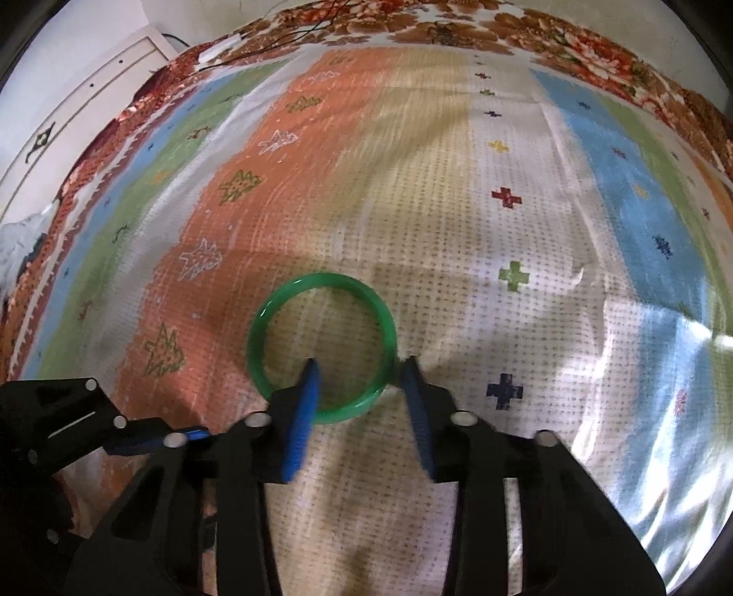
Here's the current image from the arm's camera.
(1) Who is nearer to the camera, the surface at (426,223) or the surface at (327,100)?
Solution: surface at (426,223)
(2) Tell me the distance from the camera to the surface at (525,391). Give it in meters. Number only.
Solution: 0.10
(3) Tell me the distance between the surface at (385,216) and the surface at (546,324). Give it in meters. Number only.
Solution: 0.10
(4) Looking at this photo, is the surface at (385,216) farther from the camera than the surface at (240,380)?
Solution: Yes
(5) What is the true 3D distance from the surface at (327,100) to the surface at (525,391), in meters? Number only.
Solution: 0.29
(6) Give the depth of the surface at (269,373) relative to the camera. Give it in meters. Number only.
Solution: 0.13
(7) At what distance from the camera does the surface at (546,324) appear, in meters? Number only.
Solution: 0.11
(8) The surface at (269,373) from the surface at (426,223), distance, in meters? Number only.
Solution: 0.11
